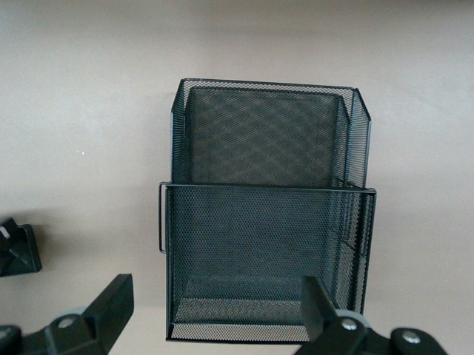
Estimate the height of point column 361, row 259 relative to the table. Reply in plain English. Measured up from the table, point column 361, row 259 is at 0.135 m.
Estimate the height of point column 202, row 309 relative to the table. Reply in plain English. Measured up from the table, point column 202, row 309 is at 0.107 m.
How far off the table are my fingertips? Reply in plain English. The fingertips are 0.322 m off the table.
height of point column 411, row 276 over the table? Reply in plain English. Relative to the table, the height of point column 411, row 276 is 0.000 m.
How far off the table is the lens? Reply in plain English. The camera is 0.476 m above the table.
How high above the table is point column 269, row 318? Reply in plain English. Point column 269, row 318 is 0.121 m above the table.
